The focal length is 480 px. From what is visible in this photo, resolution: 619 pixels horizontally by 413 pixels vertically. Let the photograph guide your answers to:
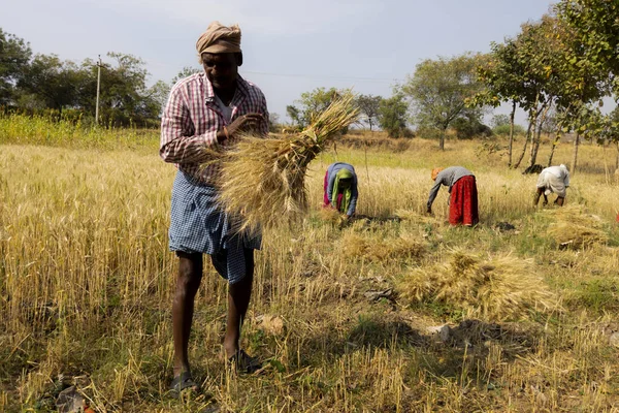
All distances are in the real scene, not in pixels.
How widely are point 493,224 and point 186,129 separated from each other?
6.15 metres

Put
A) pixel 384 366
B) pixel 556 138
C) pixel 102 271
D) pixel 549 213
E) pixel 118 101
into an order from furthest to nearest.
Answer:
pixel 118 101, pixel 556 138, pixel 549 213, pixel 102 271, pixel 384 366

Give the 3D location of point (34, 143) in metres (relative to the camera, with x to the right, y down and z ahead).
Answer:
(-7.81, -1.80, 13.73)

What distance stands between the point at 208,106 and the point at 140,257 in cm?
155

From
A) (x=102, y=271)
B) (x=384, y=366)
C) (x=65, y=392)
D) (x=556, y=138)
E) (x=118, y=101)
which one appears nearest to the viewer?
(x=65, y=392)

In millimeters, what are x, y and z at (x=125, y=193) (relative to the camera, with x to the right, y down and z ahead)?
(-1625, -114, 4262)

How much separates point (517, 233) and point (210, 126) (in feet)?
18.8

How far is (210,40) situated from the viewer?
2.17 meters

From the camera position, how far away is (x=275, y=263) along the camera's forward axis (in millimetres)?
4105

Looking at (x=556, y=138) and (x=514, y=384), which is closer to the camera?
(x=514, y=384)

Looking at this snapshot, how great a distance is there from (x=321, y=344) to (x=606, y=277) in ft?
10.3

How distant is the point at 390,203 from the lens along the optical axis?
8.33 metres

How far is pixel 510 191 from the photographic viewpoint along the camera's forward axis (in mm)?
9562

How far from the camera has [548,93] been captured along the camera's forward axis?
16.4 metres

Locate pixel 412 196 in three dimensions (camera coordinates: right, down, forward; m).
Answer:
(1.82, -0.17, 8.57)

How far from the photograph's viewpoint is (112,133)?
49.8 ft

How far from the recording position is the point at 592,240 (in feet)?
19.3

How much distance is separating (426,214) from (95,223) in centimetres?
552

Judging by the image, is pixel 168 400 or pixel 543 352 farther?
pixel 543 352

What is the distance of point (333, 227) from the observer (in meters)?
6.45

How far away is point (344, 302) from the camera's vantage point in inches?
146

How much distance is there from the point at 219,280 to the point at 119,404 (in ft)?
4.64

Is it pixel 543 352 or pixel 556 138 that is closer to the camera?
pixel 543 352
